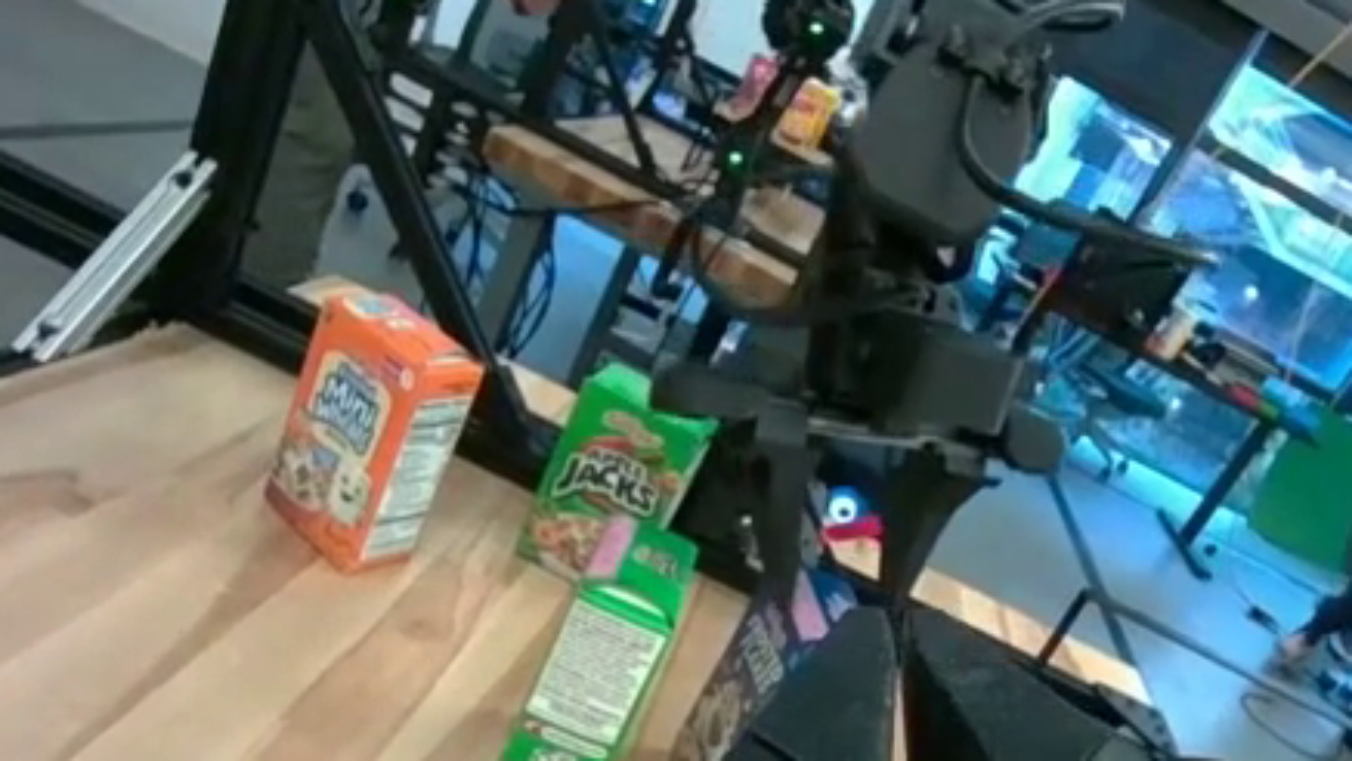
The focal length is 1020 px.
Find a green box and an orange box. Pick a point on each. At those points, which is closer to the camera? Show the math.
Green box: at (589, 685), depth ≈ 39.1 cm
Orange box: at (369, 428), depth ≈ 49.1 cm
Comparison: 39.1 < 49.1
Closer: green box
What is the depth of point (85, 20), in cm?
377.3
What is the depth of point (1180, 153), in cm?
429.8
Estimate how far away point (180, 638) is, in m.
0.424
